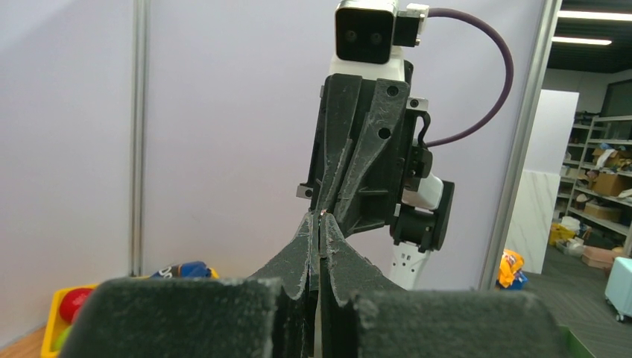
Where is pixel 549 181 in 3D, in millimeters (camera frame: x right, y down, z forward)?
(2582, -5, 3617)

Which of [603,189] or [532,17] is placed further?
[603,189]

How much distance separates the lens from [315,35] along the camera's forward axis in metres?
0.819

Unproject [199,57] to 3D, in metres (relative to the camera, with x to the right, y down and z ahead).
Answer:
(-0.338, -0.343, 0.885)

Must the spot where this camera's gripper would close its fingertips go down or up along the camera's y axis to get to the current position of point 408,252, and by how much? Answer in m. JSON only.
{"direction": "down", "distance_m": 0.109}

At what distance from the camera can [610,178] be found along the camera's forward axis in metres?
4.790

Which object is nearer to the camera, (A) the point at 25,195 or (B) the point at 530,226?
(A) the point at 25,195

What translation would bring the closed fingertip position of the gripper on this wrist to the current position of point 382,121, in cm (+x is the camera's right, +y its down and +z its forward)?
(4.1, -5.6, 6.0)

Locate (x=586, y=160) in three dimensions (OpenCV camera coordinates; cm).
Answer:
(446.4, -36.1, 538.0)

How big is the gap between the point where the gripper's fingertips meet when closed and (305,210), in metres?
0.751

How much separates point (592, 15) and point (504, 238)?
5.090 meters

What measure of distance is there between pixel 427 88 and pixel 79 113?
843 millimetres

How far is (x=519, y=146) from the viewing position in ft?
2.478

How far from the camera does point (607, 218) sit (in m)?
4.712

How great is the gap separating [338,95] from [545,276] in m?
4.433

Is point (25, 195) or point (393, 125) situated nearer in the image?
point (393, 125)

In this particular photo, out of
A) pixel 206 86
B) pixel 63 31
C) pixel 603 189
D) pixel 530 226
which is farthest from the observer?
pixel 603 189

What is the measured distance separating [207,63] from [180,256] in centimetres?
58.1

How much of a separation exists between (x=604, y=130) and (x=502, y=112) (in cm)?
619.7

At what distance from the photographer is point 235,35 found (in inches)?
33.75

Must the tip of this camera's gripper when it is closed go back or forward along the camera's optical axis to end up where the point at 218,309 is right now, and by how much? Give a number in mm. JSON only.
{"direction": "back", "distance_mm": 117}

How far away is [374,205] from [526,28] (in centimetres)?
75.4

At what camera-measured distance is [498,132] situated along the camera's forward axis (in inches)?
30.26

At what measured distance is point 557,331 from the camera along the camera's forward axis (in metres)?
0.032

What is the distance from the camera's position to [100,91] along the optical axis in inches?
31.99

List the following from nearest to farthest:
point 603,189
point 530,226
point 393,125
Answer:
point 393,125, point 530,226, point 603,189

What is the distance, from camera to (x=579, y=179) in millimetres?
5463
